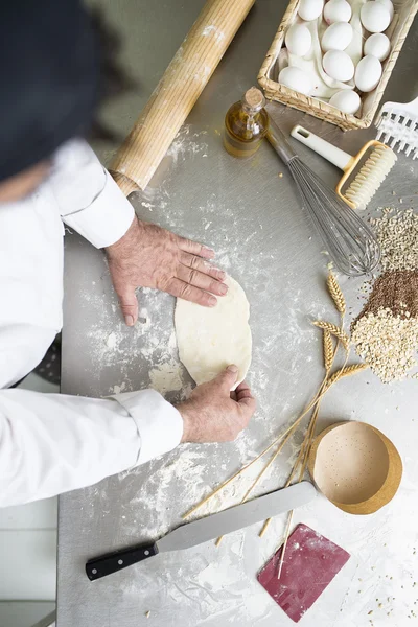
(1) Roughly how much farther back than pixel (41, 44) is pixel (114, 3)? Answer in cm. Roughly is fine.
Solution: ~62 cm
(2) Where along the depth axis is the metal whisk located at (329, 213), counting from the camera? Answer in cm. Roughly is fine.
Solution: ~123 cm
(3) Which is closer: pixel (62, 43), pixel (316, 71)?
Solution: Pixel (62, 43)
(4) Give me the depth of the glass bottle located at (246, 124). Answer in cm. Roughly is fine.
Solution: ~118 cm
